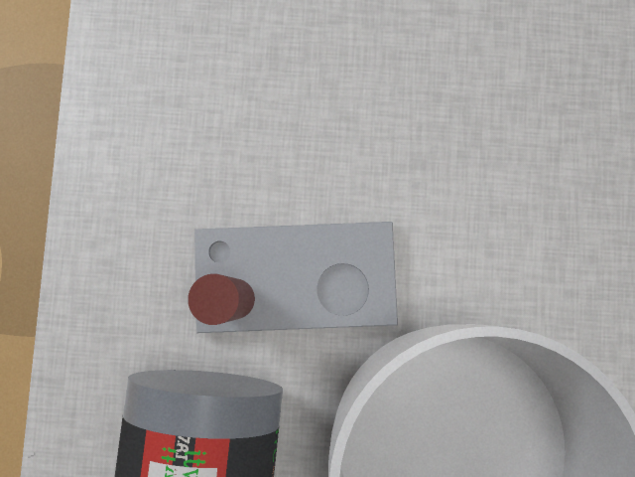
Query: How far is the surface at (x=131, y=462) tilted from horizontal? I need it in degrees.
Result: 40 deg
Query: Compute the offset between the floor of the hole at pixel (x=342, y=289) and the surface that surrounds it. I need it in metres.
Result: 0.004 meters
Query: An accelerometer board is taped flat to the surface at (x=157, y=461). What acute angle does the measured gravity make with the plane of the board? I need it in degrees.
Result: 72 deg
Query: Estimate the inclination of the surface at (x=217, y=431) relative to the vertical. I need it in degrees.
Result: 70 deg
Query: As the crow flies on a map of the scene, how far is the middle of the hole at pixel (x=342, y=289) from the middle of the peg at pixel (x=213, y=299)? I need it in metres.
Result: 0.050 meters
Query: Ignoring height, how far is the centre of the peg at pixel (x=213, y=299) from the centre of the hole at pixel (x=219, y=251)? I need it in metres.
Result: 0.023 meters
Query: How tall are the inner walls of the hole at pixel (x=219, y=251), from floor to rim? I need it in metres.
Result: 0.004 meters
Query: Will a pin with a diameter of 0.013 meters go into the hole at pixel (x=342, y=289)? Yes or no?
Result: yes
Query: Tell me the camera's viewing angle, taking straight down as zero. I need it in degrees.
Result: 6 deg
